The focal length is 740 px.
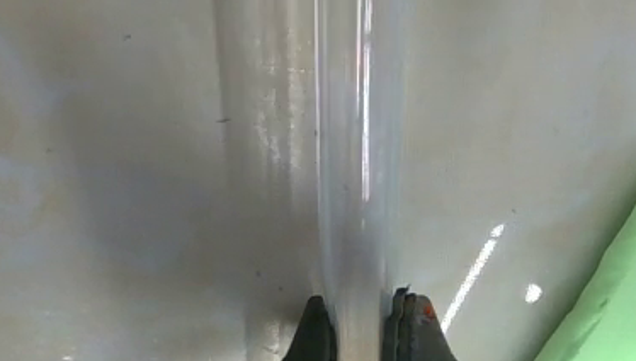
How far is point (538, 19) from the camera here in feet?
0.466

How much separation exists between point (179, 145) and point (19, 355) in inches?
1.76

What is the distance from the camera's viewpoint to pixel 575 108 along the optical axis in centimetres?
15.8

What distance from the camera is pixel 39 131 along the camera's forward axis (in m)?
0.110

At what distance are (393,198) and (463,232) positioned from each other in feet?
0.075

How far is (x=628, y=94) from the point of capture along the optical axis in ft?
0.536

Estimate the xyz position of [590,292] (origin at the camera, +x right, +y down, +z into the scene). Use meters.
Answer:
(0.071, 0.029, 0.185)

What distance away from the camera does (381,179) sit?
0.143m

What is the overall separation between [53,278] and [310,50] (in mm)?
56

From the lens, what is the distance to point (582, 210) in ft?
0.574

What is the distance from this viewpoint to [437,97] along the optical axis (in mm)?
139

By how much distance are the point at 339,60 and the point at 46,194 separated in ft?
0.169

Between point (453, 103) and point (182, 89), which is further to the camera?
point (453, 103)

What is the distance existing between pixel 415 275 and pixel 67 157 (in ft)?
0.257

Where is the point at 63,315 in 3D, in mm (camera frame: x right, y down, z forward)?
(-42, 23, 126)

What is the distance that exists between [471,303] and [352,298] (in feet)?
0.121

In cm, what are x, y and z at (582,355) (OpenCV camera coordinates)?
(7.0, 4.6, 18.6)

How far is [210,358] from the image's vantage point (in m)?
0.144

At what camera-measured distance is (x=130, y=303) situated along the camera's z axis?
0.130 metres
